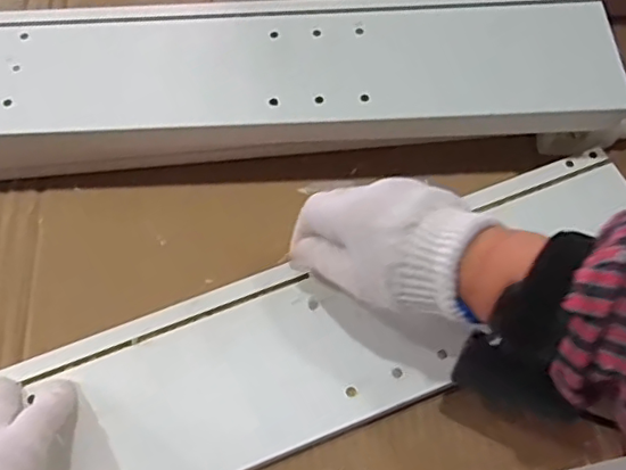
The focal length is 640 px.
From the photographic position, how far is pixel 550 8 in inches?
18.95

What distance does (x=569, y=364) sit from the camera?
299 mm

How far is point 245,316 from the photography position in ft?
1.404

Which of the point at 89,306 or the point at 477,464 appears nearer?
the point at 477,464

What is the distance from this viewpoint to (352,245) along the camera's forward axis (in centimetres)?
36.5

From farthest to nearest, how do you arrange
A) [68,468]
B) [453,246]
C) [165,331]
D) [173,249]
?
1. [173,249]
2. [165,331]
3. [68,468]
4. [453,246]

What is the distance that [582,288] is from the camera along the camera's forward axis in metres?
0.292

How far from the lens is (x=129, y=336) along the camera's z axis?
0.427 metres

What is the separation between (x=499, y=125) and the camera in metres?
0.449

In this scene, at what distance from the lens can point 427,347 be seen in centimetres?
41.2

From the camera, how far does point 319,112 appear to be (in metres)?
0.449

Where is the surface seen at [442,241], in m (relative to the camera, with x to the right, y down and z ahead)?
(0.069, 0.004, 0.337)

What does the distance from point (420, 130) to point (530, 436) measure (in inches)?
8.60

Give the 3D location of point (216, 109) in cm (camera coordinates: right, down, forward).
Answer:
(-6.7, -8.8, 45.4)

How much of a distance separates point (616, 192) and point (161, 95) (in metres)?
0.339

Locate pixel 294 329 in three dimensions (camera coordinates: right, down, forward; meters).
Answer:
(-0.012, 0.063, 0.421)

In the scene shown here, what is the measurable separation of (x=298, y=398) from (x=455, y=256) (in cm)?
14.1

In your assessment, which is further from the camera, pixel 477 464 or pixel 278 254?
pixel 278 254

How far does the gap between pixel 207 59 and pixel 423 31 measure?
161 millimetres

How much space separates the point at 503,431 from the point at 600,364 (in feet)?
0.407

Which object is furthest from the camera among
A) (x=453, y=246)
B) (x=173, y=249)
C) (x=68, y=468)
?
(x=173, y=249)

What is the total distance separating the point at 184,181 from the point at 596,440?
0.334m
